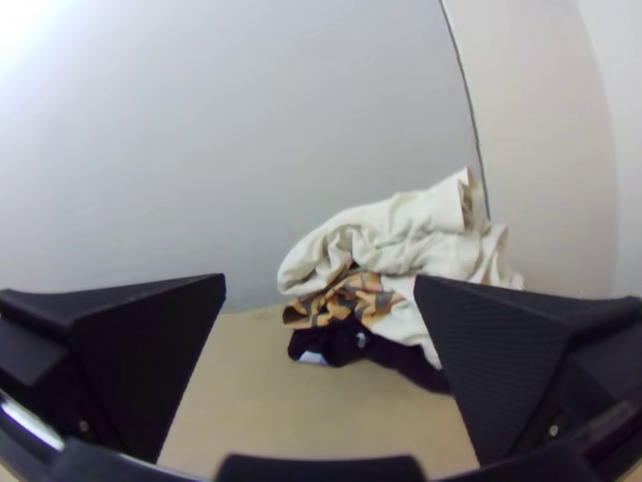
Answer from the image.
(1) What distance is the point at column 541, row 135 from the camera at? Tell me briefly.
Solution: Measured from the camera, the point at column 541, row 135 is 728mm away.
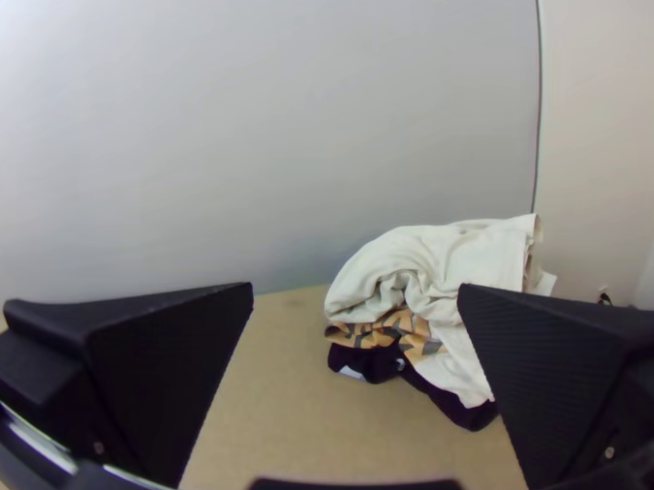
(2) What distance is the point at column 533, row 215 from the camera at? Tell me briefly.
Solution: Measured from the camera, the point at column 533, row 215 is 332mm away.
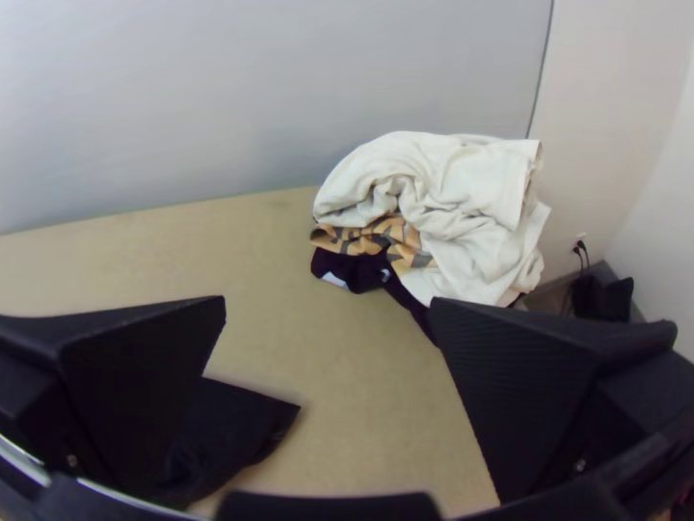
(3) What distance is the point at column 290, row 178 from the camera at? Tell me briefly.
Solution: Measured from the camera, the point at column 290, row 178 is 623mm away.
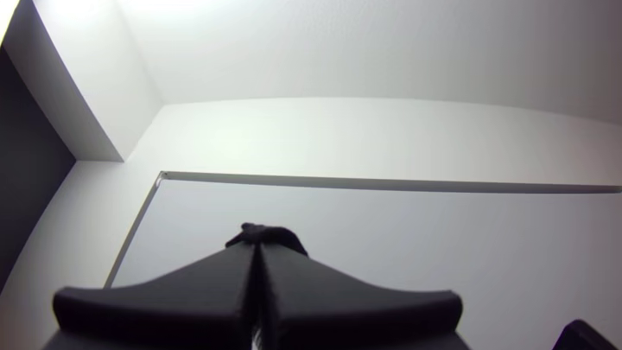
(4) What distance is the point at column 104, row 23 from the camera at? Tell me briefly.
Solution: Measured from the camera, the point at column 104, row 23 is 785mm away.
